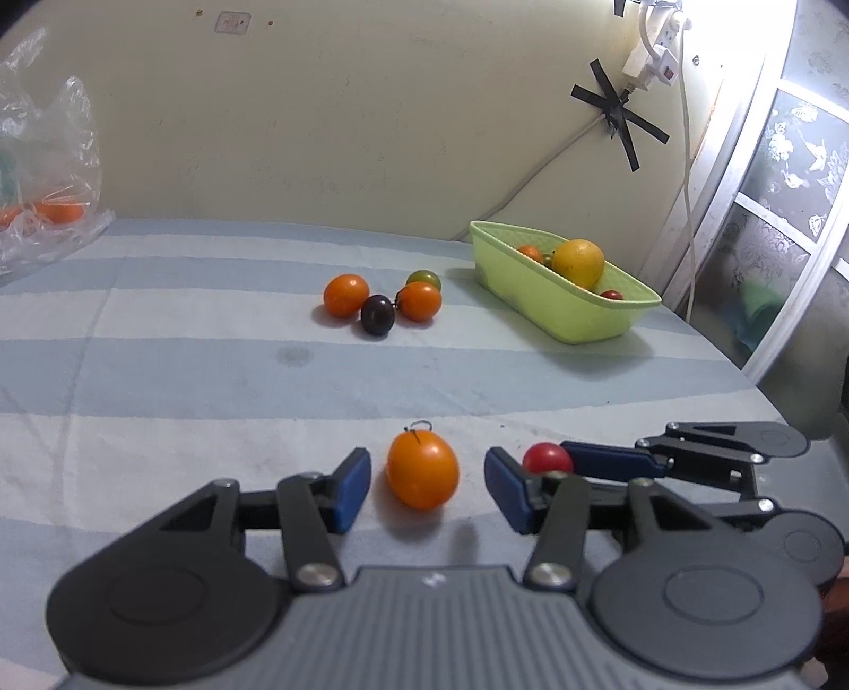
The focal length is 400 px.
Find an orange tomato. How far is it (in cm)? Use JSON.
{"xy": [423, 470], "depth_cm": 14.3}
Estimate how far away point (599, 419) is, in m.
0.255
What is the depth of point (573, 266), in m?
0.388
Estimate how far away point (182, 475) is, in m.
0.135
